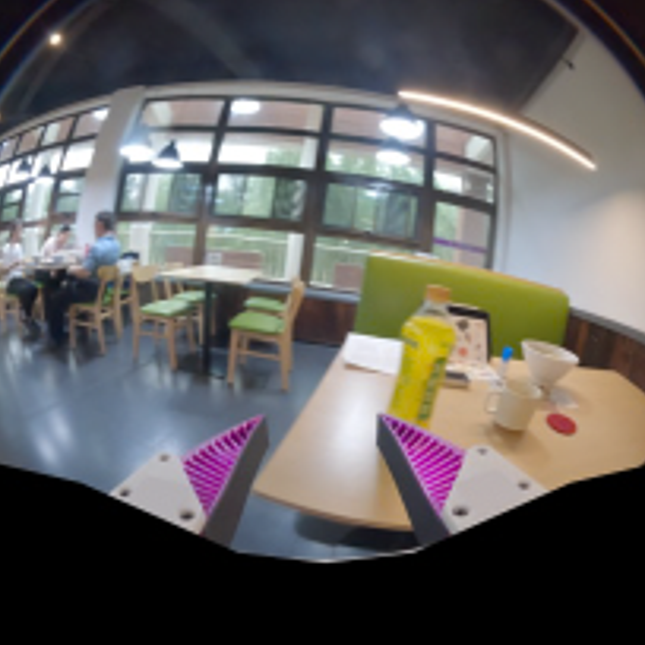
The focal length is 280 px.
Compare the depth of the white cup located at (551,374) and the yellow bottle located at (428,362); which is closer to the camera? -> the yellow bottle
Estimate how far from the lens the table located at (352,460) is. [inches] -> approximately 12.5 in
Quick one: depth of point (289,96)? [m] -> approximately 2.574 m
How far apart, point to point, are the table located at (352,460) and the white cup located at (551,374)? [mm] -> approximately 596 mm
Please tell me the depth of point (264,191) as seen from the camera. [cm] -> approximately 299.8 cm
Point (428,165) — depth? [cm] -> approximately 283.0 cm
